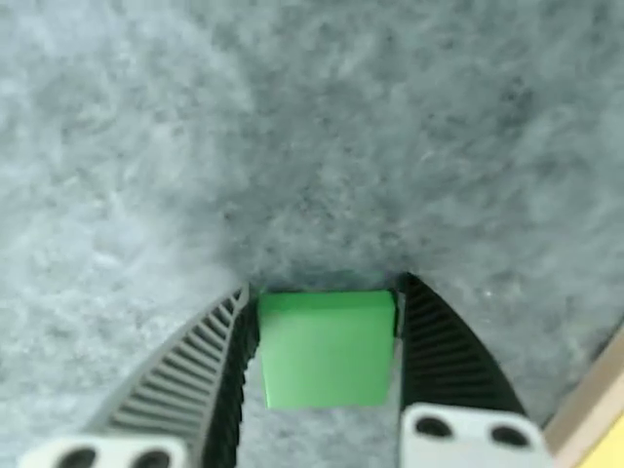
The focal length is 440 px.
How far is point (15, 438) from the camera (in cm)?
13.5
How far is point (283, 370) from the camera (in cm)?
11.3
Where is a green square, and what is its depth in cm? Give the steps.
Position in the image: (326, 341)
Edge pixels: (259, 351), (392, 347)
Size in pixels = √((392 − 259)² + (351 − 347)²) = 133 px
Actual size ≈ 3.3 cm
Distance = focal length × actual size / size in pixels = 440 × 3.3 / 133 = 10.9 cm
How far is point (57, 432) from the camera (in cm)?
13.4
